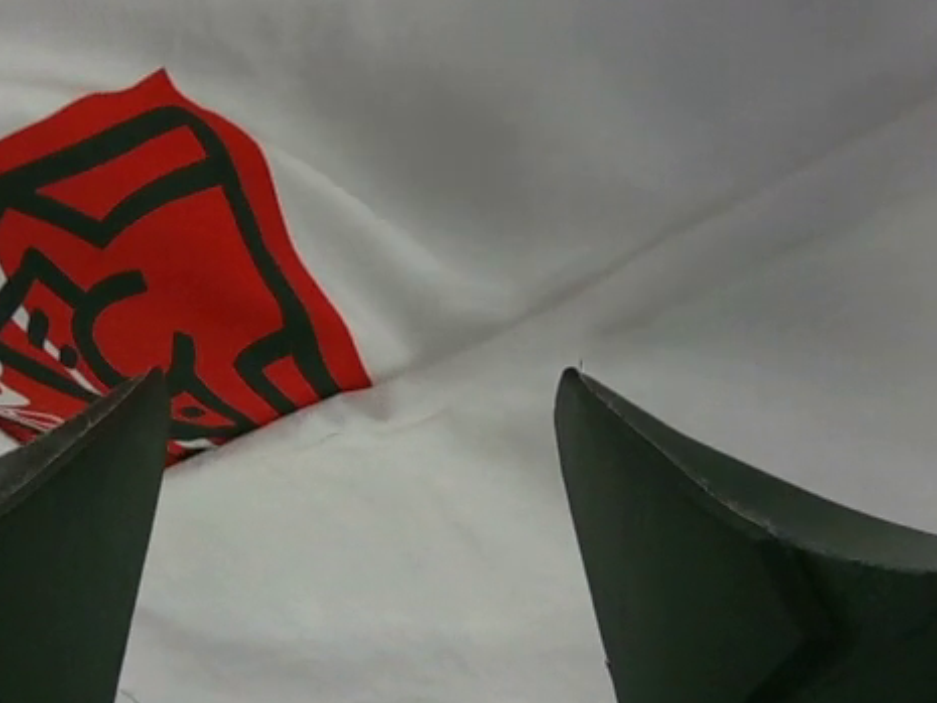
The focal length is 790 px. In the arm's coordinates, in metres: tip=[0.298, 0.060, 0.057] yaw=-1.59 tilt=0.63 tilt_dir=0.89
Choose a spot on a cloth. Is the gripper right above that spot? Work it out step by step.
Cloth: at (623, 87)
Where the gripper would land: (457, 296)
Error right in the picture ≈ 0.031 m
Error up in the picture ≈ 0.053 m
Picture right, in the arm's axes = (cos(yaw), sin(yaw)) = (cos(-1.59), sin(-1.59)) = (-0.019, -1.000)
Picture up, in the arm's axes = (-sin(yaw), cos(yaw)) = (1.000, -0.019)
Move = error right × picture right + error up × picture up = 0.031 × (-0.019, -1.000) + 0.053 × (1.000, -0.019) = (0.052, -0.032) m
Target = tip + move = (0.298, 0.060) + (0.052, -0.032) = (0.350, 0.028) m
Length of the move = √(0.052² + (-0.032)²) = 0.061 m
Lined up (within 0.02 m)? 0.061 ≥ 0.02, so no
